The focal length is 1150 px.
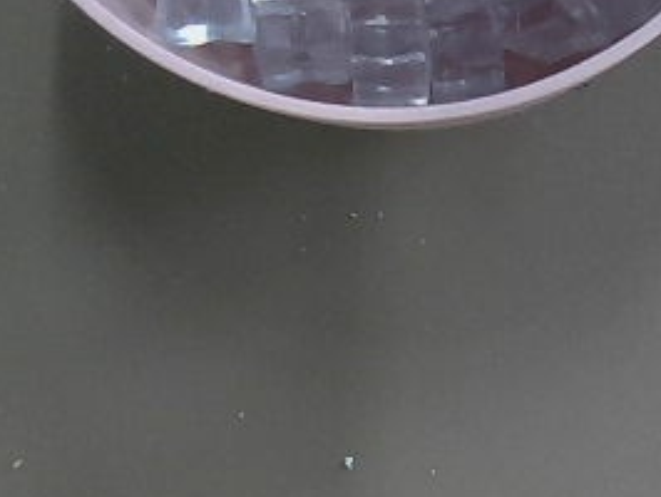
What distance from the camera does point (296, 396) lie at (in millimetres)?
345

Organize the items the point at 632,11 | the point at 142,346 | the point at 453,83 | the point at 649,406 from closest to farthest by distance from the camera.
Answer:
the point at 632,11 < the point at 453,83 < the point at 649,406 < the point at 142,346

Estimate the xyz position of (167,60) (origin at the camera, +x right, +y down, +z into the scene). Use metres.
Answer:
(-0.035, -0.041, 0.266)

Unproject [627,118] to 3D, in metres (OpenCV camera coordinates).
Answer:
(0.089, -0.040, 0.342)

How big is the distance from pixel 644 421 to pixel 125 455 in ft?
0.507

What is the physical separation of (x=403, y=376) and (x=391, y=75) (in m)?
0.092

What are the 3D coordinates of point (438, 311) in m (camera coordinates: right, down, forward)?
(0.032, 0.019, 0.343)

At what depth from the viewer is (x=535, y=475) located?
332mm

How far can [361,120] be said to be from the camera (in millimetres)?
264

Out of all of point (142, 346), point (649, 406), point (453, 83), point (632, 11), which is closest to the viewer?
point (632, 11)

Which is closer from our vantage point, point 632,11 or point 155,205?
point 632,11

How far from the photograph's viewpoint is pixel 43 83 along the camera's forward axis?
36.9 cm

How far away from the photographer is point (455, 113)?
25.4 cm

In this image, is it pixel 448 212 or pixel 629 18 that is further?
pixel 448 212

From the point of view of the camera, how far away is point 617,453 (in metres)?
0.330

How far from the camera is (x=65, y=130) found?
366mm

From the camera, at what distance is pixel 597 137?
34.3 cm

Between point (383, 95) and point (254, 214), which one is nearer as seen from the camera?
point (383, 95)

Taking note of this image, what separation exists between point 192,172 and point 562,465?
0.142m

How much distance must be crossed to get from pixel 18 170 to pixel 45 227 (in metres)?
0.019

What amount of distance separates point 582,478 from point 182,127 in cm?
16.0

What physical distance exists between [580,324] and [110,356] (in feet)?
0.460

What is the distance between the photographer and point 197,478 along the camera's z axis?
346 millimetres
